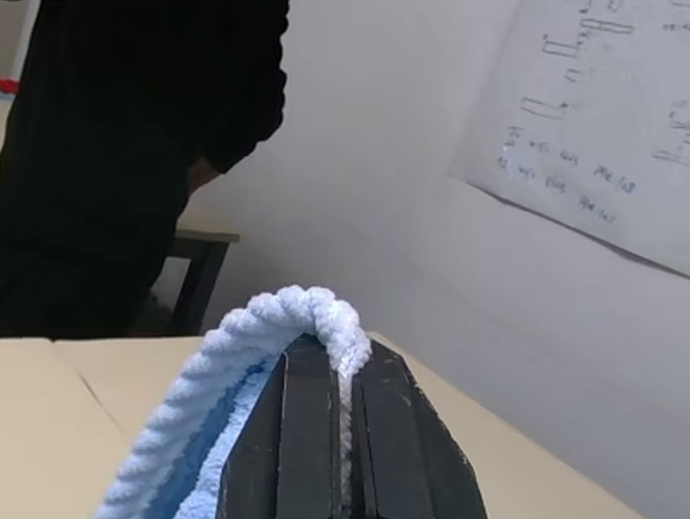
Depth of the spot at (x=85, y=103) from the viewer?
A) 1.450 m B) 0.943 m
B
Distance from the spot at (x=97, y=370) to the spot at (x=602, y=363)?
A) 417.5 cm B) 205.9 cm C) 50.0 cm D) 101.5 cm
D
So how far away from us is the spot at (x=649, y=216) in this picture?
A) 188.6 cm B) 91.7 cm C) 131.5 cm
C
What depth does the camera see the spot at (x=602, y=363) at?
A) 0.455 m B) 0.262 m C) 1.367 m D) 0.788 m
C
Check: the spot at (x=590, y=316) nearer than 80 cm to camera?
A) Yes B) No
B
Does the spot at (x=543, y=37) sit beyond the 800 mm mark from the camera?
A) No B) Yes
B
